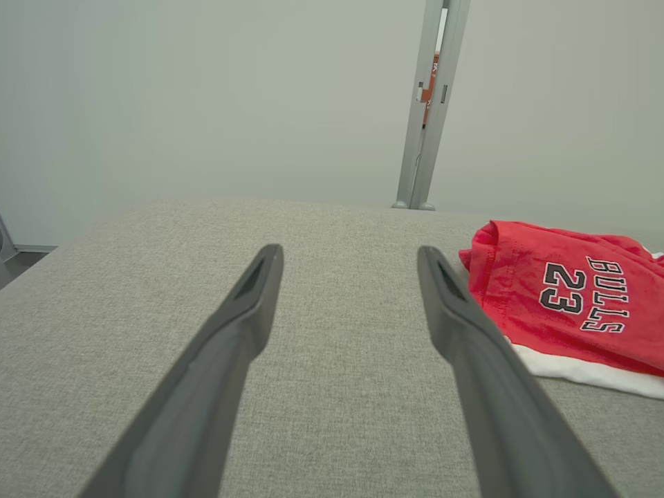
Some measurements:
how far is the point at [481, 209] from the point at [527, 151] in real life
A) 16.0 cm
B) 34.3 cm
C) 23.4 cm
D) 10.9 cm
A) 16.0 cm
Checking: how far is the point at [195, 97] from my camera right now?
A) 118.7 cm
B) 67.6 cm
B) 67.6 cm
From this vantage point, how far off is the point at [335, 102]?
A) 40.4 cm
B) 68.1 cm
B) 68.1 cm
Depth estimate for the point at [481, 209], please.
A) 79.7 cm
B) 125.3 cm
A) 79.7 cm
Find the depth of the point at [527, 151].
A) 188.4 cm
B) 116.5 cm
C) 72.1 cm
C) 72.1 cm
Say the depth of the point at [25, 196].
A) 147.5 cm
B) 78.8 cm
B) 78.8 cm
What distance separates the point at [99, 79] from the camera?
A) 599.7 cm
B) 65.6 cm
C) 137.1 cm
D) 286.7 cm
B) 65.6 cm
